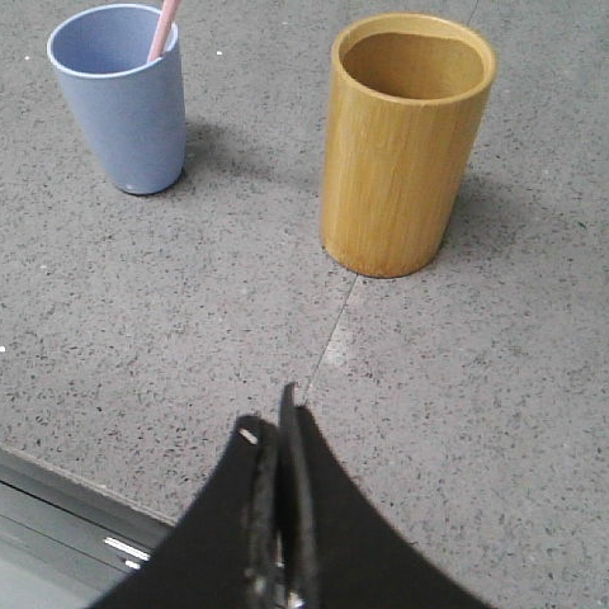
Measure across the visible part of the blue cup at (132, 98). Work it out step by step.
Real span ≈ 7.1 cm
Edges: (69, 106), (183, 93)
Span in the image = √((183 − 69)² + (106 − 93)²) = 115 px
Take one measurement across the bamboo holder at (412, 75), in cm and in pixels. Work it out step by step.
Real span ≈ 7.7 cm
Edges: (328, 123), (465, 166)
Span in the image = √((465 − 328)² + (166 − 123)²) = 144 px
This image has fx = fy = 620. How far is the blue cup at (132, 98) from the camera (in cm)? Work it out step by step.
Depth = focal length × real span / span in the image = 620 × 7.1 / 115 = 38.3 cm
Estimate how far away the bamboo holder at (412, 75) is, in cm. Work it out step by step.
Depth = focal length × real span / span in the image = 620 × 7.7 / 144 = 33.2 cm
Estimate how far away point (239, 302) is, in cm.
38.9
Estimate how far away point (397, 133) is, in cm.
30.5
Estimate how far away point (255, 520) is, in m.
0.079
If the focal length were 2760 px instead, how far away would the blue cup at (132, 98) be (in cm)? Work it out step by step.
Depth = focal length × real span / span in the image = 2760 × 7.1 / 115 = 170.4 cm
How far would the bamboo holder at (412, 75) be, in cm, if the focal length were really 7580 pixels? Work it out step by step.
Depth = focal length × real span / span in the image = 7580 × 7.7 / 144 = 405.3 cm
